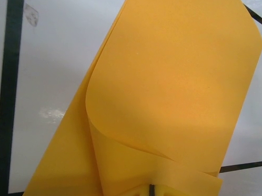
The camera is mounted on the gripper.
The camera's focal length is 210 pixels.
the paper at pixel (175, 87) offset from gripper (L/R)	1.1cm right
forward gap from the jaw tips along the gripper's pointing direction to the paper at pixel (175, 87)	2.6cm
